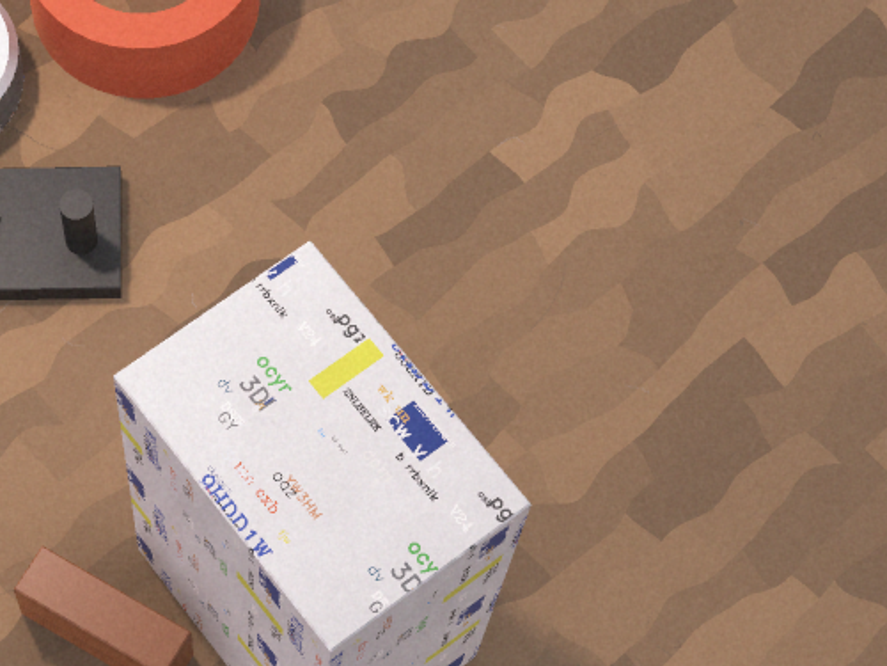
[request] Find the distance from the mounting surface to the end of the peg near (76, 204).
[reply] Around 3.8 centimeters
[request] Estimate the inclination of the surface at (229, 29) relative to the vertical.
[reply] Around 0°
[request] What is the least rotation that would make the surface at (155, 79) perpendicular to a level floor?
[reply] Around 0°
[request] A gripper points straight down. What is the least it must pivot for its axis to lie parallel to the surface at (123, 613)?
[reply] Around 90°
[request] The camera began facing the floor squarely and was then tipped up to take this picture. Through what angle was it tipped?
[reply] Around 23°
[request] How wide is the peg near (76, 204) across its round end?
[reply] Around 1.5 centimeters
